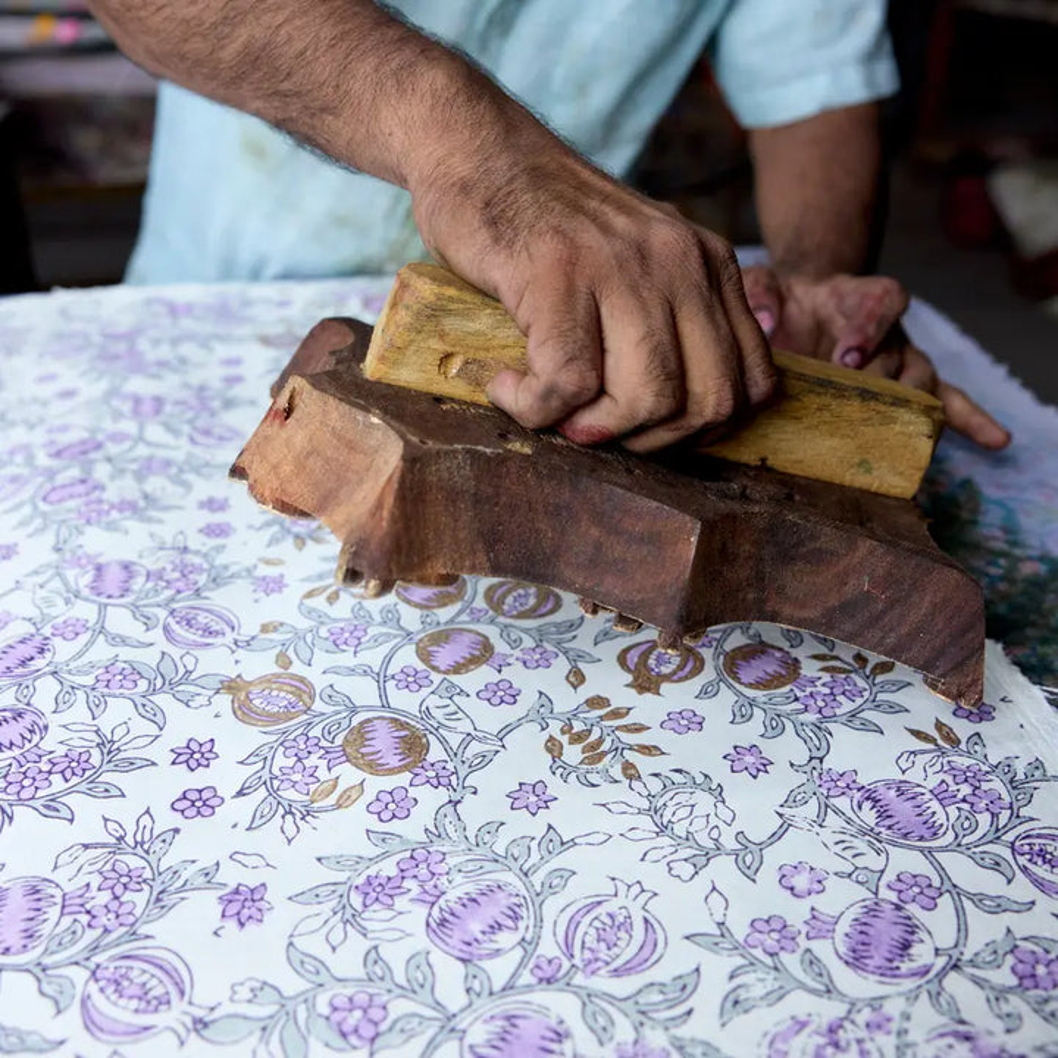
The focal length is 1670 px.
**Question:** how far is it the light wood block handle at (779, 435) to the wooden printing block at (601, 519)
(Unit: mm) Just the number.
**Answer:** 98

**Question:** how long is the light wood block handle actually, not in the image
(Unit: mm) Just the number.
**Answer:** 195

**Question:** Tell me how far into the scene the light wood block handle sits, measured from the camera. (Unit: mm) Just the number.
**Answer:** 573

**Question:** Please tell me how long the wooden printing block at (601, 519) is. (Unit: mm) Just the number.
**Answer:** 228

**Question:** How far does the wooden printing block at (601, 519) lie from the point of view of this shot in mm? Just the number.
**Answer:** 505

